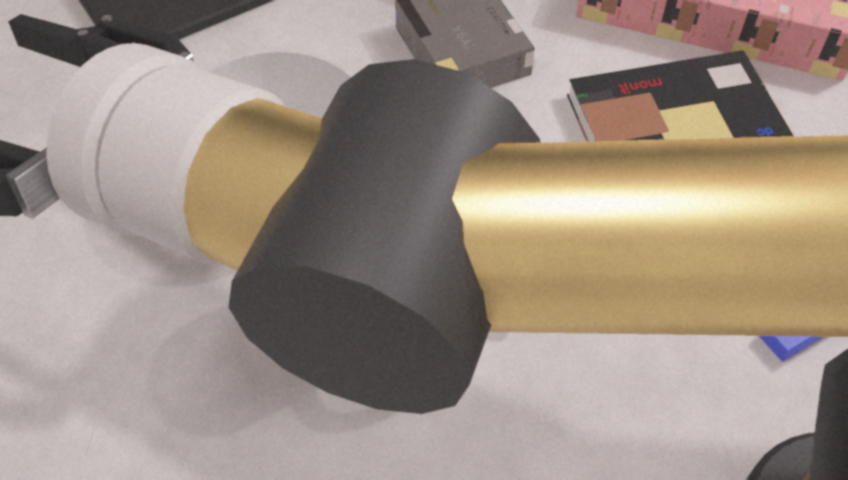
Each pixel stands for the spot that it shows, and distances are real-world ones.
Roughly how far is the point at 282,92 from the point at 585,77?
0.730 ft

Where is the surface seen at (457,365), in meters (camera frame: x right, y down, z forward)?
(0.010, 0.039, 0.306)

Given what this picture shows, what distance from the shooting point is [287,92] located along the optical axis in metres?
0.707

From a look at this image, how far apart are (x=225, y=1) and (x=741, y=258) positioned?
0.582m

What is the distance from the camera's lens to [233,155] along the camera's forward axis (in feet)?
1.125

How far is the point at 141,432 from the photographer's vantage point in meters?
0.579

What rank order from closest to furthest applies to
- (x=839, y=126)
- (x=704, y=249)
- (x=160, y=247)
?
(x=704, y=249)
(x=160, y=247)
(x=839, y=126)

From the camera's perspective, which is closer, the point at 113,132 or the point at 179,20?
the point at 113,132

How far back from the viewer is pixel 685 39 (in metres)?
0.767

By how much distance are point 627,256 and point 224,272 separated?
396 mm

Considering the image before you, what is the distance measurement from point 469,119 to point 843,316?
13.2 cm

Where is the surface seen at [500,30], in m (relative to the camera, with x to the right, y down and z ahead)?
(0.057, -0.157, 0.735)

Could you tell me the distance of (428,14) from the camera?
0.745 metres

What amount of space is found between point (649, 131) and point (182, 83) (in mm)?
412

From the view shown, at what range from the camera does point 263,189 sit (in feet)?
1.096

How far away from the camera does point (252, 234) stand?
1.109ft

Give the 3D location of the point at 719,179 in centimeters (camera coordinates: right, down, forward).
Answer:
(9.0, -1.8, 29.9)

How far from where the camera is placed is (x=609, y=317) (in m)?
0.312

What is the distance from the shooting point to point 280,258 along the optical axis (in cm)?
29.7

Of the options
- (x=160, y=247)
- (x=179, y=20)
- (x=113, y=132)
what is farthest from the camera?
(x=179, y=20)

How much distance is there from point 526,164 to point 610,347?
0.323 m

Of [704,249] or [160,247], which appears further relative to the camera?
[160,247]

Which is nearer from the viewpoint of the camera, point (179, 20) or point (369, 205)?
point (369, 205)
